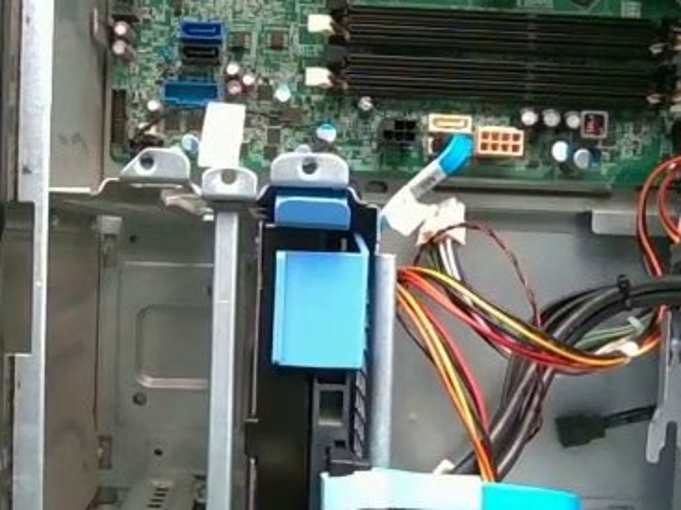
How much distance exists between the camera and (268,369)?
0.545ft

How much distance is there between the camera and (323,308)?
164 mm

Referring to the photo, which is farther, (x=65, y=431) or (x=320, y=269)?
(x=65, y=431)

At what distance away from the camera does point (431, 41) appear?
300 mm

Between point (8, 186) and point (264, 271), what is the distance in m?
0.057

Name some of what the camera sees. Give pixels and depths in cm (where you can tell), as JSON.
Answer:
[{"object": "light-blue flat cable", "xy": [448, 494]}, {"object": "disk", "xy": [316, 427], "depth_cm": 16.8}]

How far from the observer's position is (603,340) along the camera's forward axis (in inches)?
11.95

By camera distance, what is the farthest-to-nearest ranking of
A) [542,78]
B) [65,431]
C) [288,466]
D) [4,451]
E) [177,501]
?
[542,78], [177,501], [65,431], [288,466], [4,451]

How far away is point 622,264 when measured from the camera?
1.079ft

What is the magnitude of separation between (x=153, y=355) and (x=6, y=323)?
16.9cm

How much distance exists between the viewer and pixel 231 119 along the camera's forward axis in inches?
9.59

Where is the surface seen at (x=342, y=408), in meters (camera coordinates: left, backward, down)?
(0.000, -0.169, 0.036)

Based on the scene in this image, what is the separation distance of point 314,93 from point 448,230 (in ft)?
0.254

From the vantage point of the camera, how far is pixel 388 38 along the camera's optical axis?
0.977 feet

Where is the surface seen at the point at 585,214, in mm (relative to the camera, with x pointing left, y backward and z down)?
(-105, -324, -17)

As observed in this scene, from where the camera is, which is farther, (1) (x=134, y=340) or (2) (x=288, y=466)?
(1) (x=134, y=340)

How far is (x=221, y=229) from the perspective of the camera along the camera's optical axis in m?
0.164

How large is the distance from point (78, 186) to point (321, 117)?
0.330 feet
